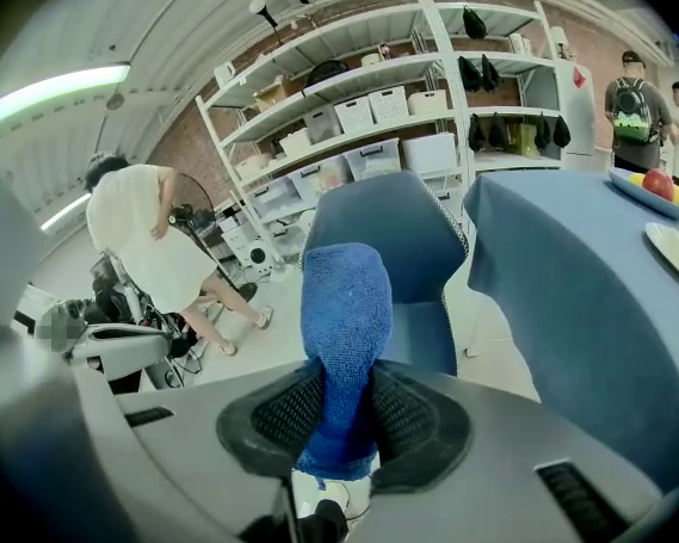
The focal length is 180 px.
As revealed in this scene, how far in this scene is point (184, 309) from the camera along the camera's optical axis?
899 mm

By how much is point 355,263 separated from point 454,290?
1.152 metres

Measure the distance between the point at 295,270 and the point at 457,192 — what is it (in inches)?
65.68

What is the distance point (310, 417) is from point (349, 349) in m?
0.048

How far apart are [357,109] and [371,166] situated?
44.2 centimetres

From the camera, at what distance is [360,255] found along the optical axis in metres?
0.119

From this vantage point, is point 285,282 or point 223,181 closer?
point 285,282

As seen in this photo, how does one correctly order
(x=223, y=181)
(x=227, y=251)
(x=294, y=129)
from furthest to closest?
(x=227, y=251) > (x=223, y=181) > (x=294, y=129)

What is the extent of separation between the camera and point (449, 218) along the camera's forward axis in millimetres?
361

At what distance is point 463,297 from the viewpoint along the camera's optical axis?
3.136 ft

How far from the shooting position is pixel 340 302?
0.104 m

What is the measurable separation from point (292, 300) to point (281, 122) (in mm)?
1738

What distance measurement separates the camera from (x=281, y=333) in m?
1.277

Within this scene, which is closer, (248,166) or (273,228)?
(248,166)

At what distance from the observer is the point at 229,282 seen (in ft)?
5.716

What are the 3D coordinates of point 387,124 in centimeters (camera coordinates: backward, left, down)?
(-104.5, -33.2, -104.9)

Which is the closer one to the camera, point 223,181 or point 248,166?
point 248,166

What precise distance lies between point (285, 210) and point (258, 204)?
300mm

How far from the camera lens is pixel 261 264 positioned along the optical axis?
1.966 metres

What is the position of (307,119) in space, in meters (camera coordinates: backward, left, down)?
(-1.105, 0.251, -1.136)

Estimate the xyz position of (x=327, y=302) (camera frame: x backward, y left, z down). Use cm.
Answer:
(-10.8, 0.7, 1.9)

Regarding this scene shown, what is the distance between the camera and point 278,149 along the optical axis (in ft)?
4.488

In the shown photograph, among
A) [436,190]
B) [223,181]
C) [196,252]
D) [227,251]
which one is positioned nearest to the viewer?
[196,252]
